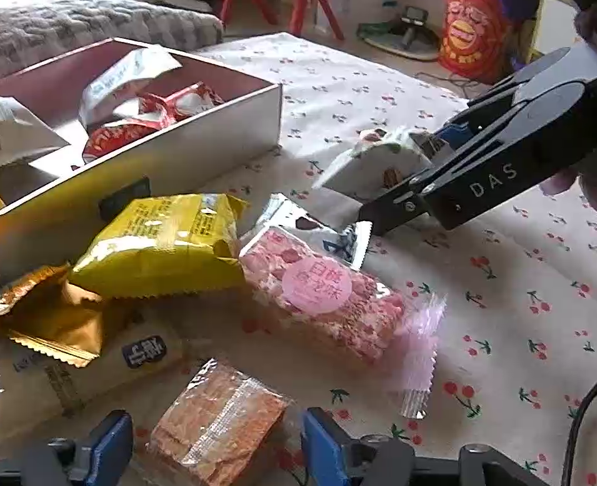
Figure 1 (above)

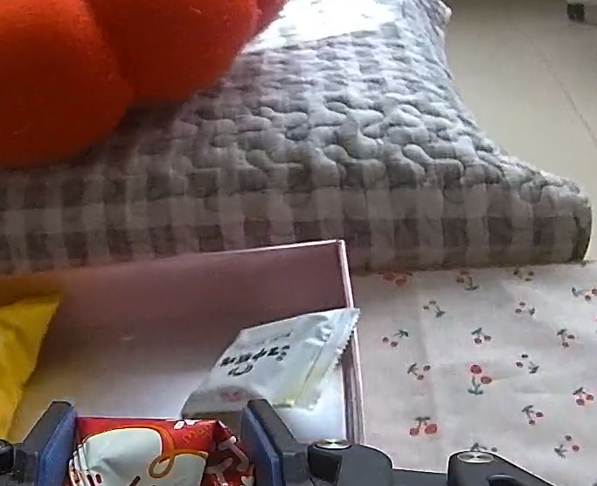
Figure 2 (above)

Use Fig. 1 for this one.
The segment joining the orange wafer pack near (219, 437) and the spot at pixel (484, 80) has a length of 164 cm.
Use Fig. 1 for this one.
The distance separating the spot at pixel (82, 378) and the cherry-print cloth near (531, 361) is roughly 19 cm.
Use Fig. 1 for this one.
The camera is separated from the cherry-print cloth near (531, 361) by 19 cm.
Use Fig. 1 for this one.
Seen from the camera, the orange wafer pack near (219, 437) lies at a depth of 13 cm.
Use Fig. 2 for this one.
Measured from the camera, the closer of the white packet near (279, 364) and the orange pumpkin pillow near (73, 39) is the white packet.
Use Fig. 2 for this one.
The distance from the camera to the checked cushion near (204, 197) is 41 cm.
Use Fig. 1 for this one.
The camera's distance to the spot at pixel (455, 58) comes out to 148 cm.
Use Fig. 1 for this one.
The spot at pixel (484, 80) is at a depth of 147 cm.
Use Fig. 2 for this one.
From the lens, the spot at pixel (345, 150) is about 41 cm away.
